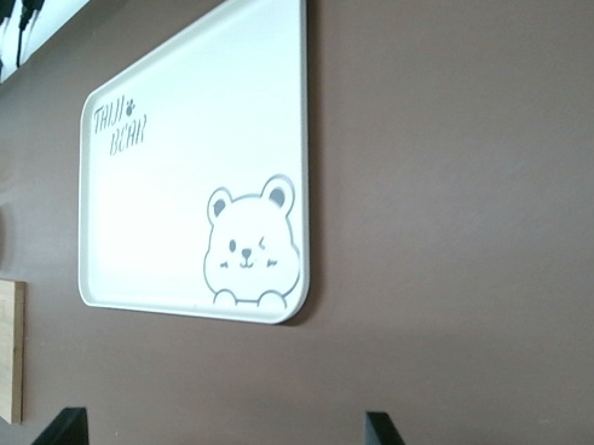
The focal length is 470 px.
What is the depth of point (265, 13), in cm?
36.7
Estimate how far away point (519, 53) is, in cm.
23.4
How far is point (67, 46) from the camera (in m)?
0.672
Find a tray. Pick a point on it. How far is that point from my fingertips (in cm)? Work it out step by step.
Where the fingertips would meet: pixel (229, 421), depth: about 16.4 cm
Tray: pixel (194, 209), depth: about 43.0 cm
Ahead = object depth - fingertip depth = 43.0 - 16.4 = 26.6 cm
Right of the fingertips: about -5.0 cm
Down from the fingertips: about -9.8 cm
Total distance = sqrt(ahead^2 + right^2 + down^2) = sqrt(26.6^2 + (-5.0)^2 + (-9.8)^2) = 28.8 cm
